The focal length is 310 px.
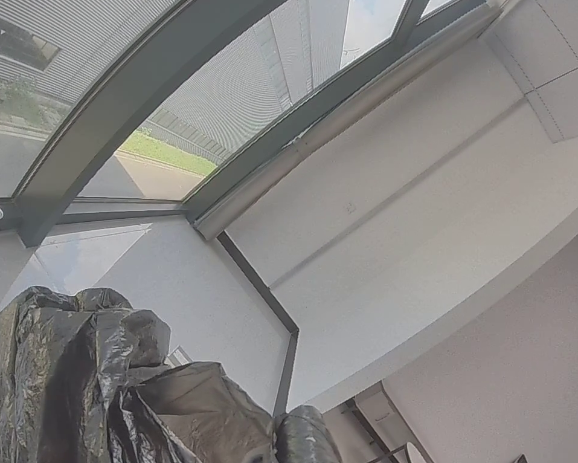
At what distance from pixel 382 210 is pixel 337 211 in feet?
1.207

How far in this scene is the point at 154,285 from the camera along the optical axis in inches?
56.63

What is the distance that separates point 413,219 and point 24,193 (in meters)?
2.498

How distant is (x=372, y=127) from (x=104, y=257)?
2145 millimetres

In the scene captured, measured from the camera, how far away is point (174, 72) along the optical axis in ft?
2.568

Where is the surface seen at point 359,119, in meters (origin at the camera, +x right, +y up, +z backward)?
(0.508, 0.819, -2.234)

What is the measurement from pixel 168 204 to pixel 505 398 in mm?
3416

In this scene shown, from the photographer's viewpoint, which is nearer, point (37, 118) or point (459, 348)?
point (37, 118)

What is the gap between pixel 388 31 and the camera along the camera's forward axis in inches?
77.32

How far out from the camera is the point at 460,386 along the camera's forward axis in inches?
95.25

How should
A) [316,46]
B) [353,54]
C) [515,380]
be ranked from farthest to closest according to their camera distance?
[515,380] → [353,54] → [316,46]

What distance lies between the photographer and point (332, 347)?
1869 millimetres

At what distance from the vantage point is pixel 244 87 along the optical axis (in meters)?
1.519

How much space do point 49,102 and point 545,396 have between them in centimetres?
411.3

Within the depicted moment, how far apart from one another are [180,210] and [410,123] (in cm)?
192.7

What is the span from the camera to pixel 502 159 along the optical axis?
2337 mm

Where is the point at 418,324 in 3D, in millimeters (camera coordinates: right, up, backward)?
(645, -438, -1430)

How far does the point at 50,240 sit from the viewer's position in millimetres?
998

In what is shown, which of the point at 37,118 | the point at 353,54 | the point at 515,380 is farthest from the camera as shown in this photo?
the point at 515,380

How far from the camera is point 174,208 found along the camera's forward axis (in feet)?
7.103

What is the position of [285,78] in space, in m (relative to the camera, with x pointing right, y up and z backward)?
(-0.010, 0.876, -1.736)

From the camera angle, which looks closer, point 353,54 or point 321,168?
point 353,54
